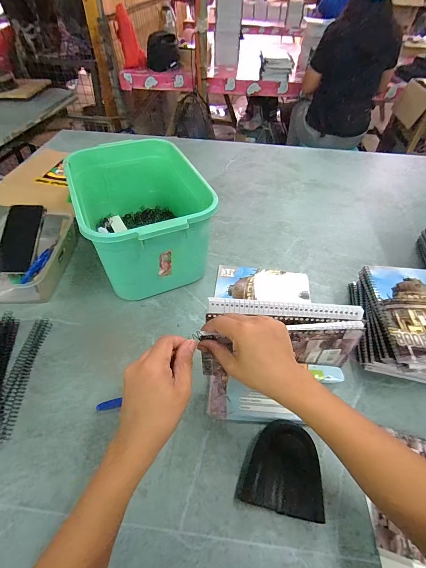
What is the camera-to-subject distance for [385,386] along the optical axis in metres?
0.480

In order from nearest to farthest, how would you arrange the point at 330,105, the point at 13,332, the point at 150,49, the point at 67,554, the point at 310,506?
the point at 67,554
the point at 310,506
the point at 13,332
the point at 330,105
the point at 150,49

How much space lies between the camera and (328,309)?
36.6cm

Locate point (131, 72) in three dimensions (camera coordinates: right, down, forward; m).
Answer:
(-0.540, -1.395, 1.873)

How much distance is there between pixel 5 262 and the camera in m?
0.611

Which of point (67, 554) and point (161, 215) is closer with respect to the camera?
point (67, 554)

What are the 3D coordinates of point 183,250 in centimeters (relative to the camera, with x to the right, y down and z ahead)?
(-5.6, -6.4, 54.2)

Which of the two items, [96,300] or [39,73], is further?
[39,73]

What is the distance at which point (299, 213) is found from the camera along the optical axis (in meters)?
0.810

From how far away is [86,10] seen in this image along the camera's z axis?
1823mm

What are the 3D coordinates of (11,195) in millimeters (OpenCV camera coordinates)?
(-516, -225, 728)

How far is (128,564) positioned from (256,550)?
0.153 meters

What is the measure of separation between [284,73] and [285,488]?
7.067 ft

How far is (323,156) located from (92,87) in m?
1.907

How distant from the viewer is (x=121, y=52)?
6.839 ft

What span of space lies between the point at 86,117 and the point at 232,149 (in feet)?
5.482

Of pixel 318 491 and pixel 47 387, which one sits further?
pixel 47 387

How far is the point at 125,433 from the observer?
0.255 metres

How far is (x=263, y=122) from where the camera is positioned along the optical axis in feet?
7.553

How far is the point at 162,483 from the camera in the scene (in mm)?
388

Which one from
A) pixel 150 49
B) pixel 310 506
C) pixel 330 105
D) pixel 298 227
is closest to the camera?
pixel 310 506

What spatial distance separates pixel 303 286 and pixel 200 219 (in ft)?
0.901

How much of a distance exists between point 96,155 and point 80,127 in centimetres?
193.6
